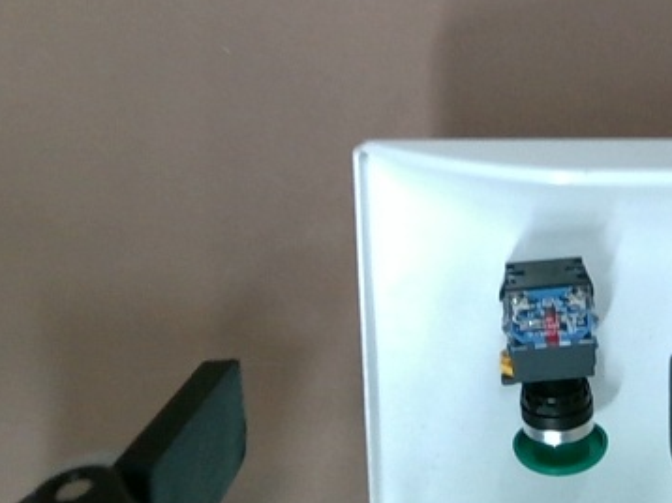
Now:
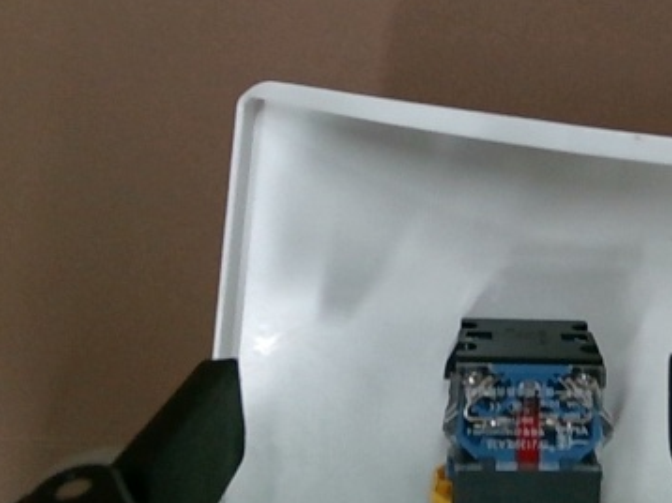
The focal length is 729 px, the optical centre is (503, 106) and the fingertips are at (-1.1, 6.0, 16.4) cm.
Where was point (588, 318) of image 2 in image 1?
[582, 254]
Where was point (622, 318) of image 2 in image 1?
[604, 252]
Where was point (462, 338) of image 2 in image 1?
[507, 276]
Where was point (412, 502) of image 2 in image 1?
[488, 370]
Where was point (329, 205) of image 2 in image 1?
[416, 206]
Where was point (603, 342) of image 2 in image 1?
[592, 269]
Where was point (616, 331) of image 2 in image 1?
[600, 260]
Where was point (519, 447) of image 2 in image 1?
[546, 335]
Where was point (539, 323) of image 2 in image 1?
[552, 261]
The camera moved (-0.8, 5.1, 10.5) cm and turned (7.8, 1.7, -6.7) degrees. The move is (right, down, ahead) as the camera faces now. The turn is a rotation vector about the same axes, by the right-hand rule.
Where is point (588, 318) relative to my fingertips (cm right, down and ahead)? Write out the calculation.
Match in image 1: (582, 254)
Lens distortion: small
Corrected for the turn = (582, 254) rotated by (-7.8, -1.7, 6.7) degrees = (538, 368)
Disparity in x = 538 − 588 = -50 px
Pixels from centre = 538 − 503 = 35 px
Depth = (focal length × move right − pixels from centre × move ahead) / disparity = (729 × (-0.8) − 35 × 10.5) / (-50) = (-583.2 − 367.5) / (-50) = -950.7 / (-50) = 19.0 cm
Right of the camera = (x − centre x) × depth / focal length = (588 − 503) × 19.0 / 729 = 2.2 cm
Down from the camera = (y − centre y) × depth / focal length = (318 − 106) × 19.0 / 729 = 5.5 cm
From the fingertips = (right, down, depth) − fingertips = (2.2, 5.5, 19.0) − (-1.1, 6.0, 16.4) = (3.3, -0.5, 2.6) cm
Between the fingers? no
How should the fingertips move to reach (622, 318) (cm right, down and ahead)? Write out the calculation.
Match in image 1: (604, 252)
Lens distortion: small
Corrected for the turn = (604, 252) rotated by (-7.8, -1.7, 6.7) degrees = (561, 368)
Disparity in x = 561 − 622 = -61 px
Pixels from centre = 561 − 503 = 58 px
Depth = (focal length × move right − pixels from centre × move ahead) / disparity = (729 × (-0.8) − 58 × 10.5) / (-61) = (-583.2 − 609) / (-61) = -1192.2 / (-61) = 19.5 cm
Right of the camera = (x − centre x) × depth / focal length = (622 − 503) × 19.5 / 729 = 3.2 cm
Down from the camera = (y − centre y) × depth / focal length = (318 − 106) × 19.5 / 729 = 5.7 cm
From the fingertips = (right, down, depth) − fingertips = (3.2, 5.7, 19.5) − (-1.1, 6.0, 16.4) = (4.3, -0.3, 3.1) cm
Between the fingers? no
